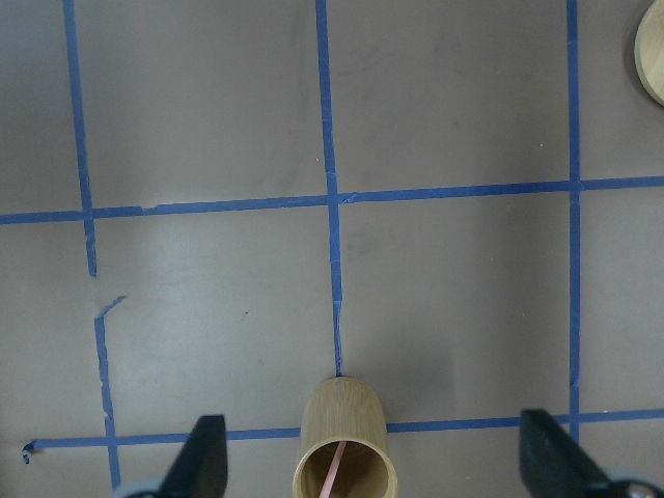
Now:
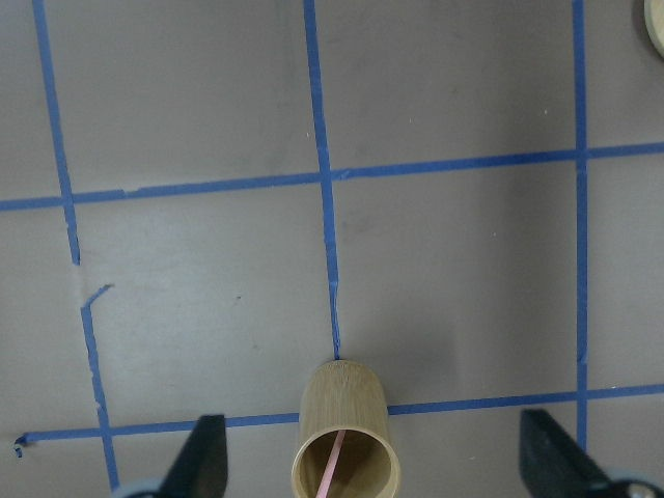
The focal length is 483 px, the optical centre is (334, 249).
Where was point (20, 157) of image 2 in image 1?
[45, 173]
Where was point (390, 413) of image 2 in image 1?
[389, 430]
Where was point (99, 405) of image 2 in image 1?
[106, 414]
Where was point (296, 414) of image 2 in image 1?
[297, 428]
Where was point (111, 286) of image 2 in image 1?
[124, 299]
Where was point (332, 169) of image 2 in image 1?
[339, 193]
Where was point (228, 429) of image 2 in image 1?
[229, 440]
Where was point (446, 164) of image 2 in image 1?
[447, 191]
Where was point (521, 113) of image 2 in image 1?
[518, 146]
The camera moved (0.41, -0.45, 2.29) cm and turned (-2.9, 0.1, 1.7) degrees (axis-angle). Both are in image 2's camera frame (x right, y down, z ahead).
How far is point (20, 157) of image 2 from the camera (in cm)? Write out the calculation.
In image 1: (45, 173)
Lens distortion: small
Corrected for the turn = (45, 173) rotated by (2.9, -0.1, -1.7) degrees = (39, 156)
Shift in x = 39 − 20 = 19 px
Pixels from centre = 39 − 334 = -295 px
Depth = (focal length × move right − pixels from centre × move ahead) / shift = (483 × 0.41 − (-295) × 2.29) / 19 = (198.03 − (-675.55)) / 19 = 873.58 / 19 = 46.0 cm
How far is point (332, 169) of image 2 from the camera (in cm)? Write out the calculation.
In image 1: (339, 193)
Lens distortion: small
Corrected for the turn = (339, 193) rotated by (2.9, -0.1, -1.7) degrees = (336, 168)
Shift in x = 336 − 332 = 4 px, too small to triangulate
Depth by eye ≈ 45.2 cm
